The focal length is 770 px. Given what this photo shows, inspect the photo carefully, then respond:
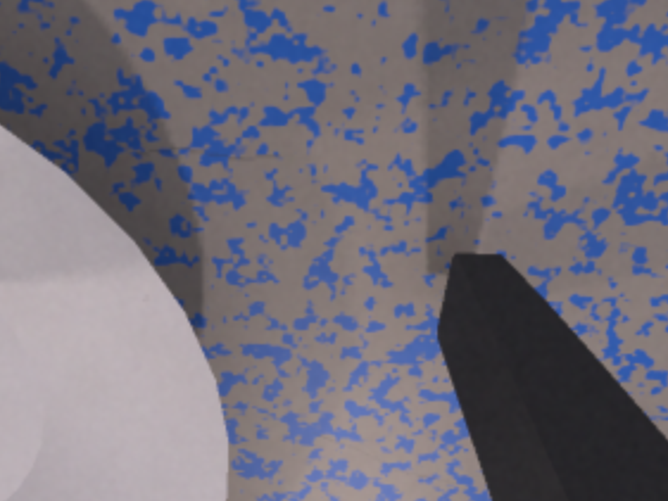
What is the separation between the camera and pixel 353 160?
10.6cm

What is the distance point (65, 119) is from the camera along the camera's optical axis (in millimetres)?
99

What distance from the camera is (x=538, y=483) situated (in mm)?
81

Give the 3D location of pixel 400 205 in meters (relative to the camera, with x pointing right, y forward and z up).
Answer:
(0.009, 0.111, 0.006)

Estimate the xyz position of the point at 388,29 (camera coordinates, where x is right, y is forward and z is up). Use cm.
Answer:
(0.7, 9.7, 2.7)

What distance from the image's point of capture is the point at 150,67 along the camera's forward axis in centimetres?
9.6

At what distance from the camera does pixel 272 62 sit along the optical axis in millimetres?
97

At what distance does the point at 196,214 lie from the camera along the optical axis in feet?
0.356

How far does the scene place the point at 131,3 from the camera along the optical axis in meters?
0.091

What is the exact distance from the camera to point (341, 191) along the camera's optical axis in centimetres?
10.9

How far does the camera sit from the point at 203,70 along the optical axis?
9.7cm
